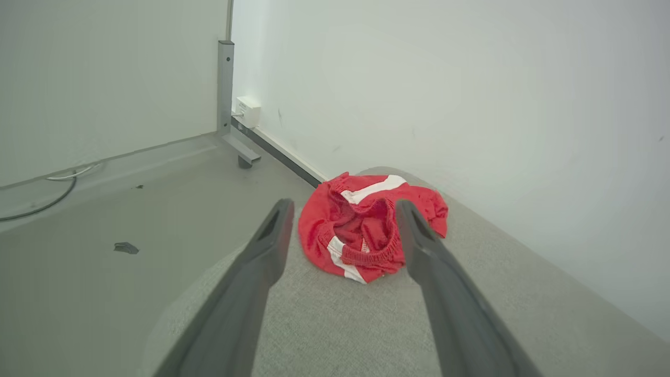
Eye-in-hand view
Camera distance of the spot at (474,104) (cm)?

55 cm.

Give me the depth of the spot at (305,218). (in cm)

33 cm.

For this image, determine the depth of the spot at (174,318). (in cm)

23 cm.

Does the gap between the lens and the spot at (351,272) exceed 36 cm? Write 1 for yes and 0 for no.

0

